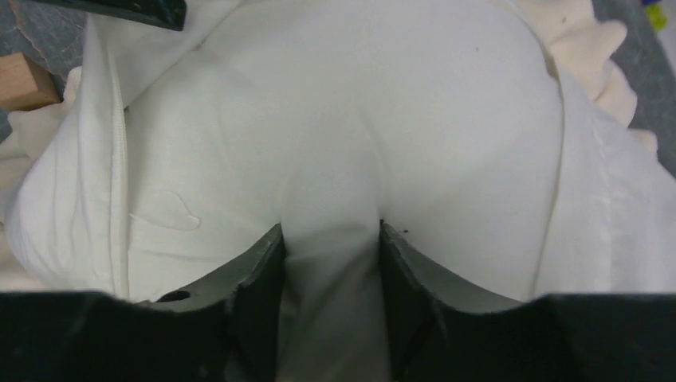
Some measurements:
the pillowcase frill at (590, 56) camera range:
216 millimetres
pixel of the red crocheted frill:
Red crocheted frill not visible
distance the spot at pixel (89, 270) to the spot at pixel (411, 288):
124 millimetres
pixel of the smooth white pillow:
(343, 111)
